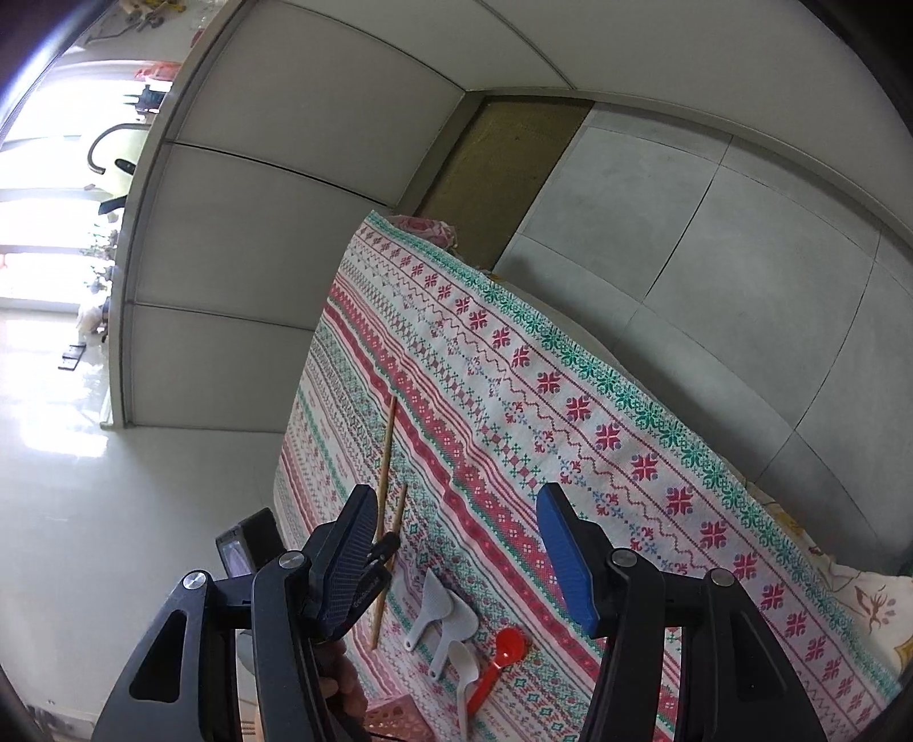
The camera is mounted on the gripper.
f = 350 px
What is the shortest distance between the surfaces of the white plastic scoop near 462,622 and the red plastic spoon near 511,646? 26 mm
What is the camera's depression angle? 44°
